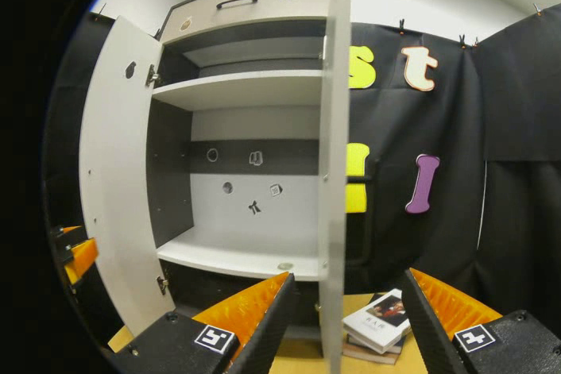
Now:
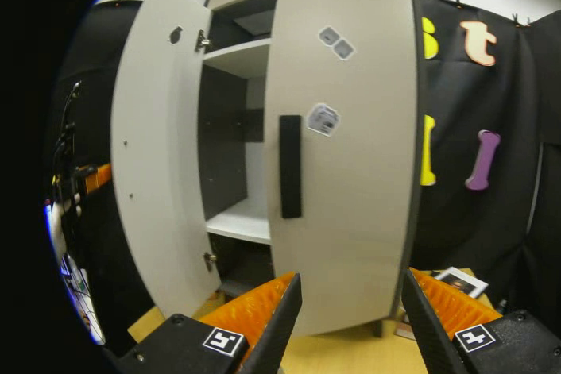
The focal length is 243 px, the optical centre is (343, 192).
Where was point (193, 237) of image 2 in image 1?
[147, 262]
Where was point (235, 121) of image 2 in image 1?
[180, 153]
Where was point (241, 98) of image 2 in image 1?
[186, 131]
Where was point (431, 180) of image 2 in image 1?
[362, 208]
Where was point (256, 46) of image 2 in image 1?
[201, 83]
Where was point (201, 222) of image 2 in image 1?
[153, 249]
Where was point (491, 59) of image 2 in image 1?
[430, 84]
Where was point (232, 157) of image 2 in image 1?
[178, 188]
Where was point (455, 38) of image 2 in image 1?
[395, 65]
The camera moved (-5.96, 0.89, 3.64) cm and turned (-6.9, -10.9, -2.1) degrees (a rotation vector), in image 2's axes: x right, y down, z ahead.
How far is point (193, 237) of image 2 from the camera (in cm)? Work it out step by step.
In image 1: (147, 262)
Lens distortion: too large to triangulate
Depth by eye ≈ 51.9 cm
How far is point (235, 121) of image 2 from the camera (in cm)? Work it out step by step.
In image 1: (180, 153)
Lens distortion: too large to triangulate
Depth by eye ≈ 66.7 cm
